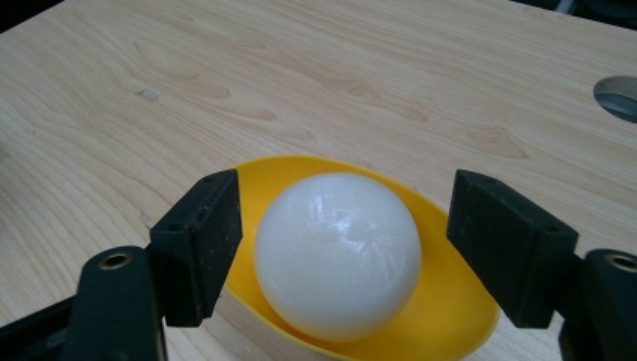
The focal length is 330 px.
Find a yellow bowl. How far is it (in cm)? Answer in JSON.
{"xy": [443, 324], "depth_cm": 12.3}
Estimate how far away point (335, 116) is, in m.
0.243
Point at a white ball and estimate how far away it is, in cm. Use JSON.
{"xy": [337, 254], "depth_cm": 11.7}
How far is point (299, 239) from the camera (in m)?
0.121
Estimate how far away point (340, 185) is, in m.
0.134
